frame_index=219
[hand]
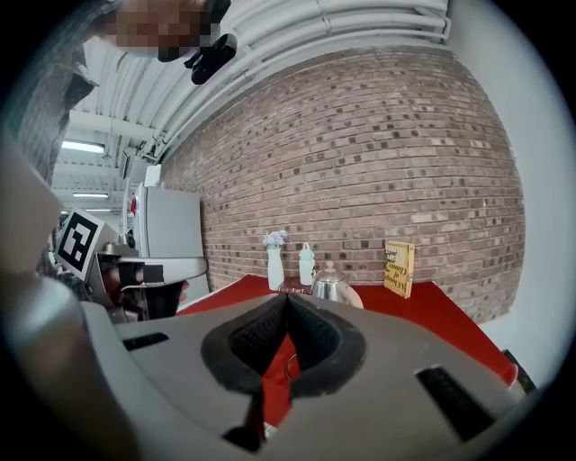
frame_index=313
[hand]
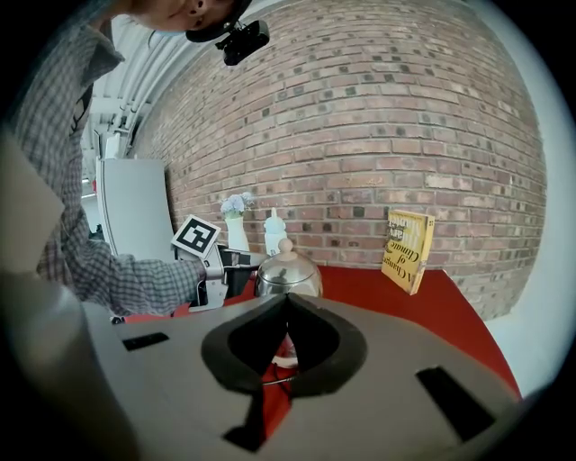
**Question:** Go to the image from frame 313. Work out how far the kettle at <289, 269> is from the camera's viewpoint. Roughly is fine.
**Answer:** 20cm

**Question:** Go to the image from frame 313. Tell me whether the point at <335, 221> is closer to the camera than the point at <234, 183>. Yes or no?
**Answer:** Yes

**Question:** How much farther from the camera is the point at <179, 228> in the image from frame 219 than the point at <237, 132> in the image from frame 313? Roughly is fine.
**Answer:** 40cm

